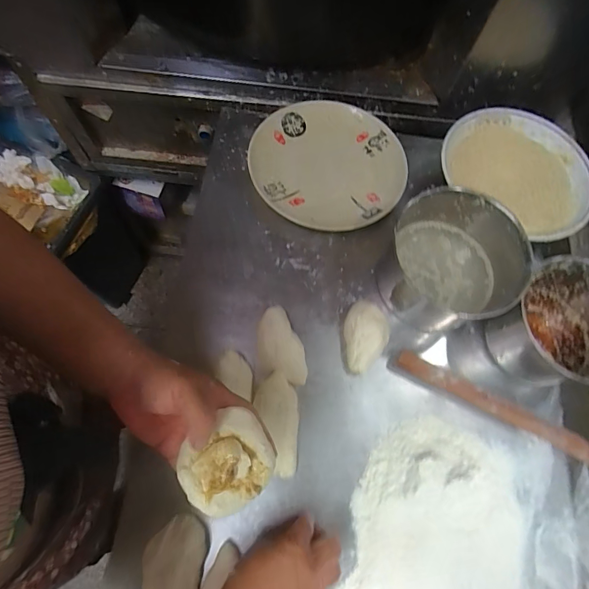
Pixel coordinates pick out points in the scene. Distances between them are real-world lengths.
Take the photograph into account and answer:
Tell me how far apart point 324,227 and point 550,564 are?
50.7 centimetres

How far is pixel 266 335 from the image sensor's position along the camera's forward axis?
20.40 inches

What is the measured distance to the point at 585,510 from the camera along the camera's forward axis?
0.49m

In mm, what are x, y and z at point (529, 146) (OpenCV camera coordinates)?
(377, -237, 624)

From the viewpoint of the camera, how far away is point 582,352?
21.30 inches

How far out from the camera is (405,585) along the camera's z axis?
0.44 metres

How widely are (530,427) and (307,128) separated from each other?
559 millimetres

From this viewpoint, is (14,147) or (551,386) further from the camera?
(14,147)

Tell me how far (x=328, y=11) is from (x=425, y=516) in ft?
3.56

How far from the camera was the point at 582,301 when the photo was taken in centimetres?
53.0

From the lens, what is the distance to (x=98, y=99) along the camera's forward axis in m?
0.71

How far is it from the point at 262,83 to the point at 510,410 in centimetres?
64.3

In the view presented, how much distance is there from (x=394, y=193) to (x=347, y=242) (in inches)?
4.65

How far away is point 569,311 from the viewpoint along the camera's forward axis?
56.7 cm

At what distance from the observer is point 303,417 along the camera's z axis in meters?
0.50

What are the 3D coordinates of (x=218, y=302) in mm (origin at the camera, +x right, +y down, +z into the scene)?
(-109, 11, 550)

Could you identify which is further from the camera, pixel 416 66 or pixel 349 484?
pixel 416 66

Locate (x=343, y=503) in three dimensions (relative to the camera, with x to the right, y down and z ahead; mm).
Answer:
(59, 252, 465)

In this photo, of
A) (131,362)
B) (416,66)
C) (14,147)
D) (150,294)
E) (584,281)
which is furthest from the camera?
(150,294)

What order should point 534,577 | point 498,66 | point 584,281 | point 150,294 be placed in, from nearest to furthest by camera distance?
point 534,577 → point 584,281 → point 498,66 → point 150,294

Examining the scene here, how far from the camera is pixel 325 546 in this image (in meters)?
0.40

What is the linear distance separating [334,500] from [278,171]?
1.573 feet

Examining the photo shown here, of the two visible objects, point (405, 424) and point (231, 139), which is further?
point (231, 139)
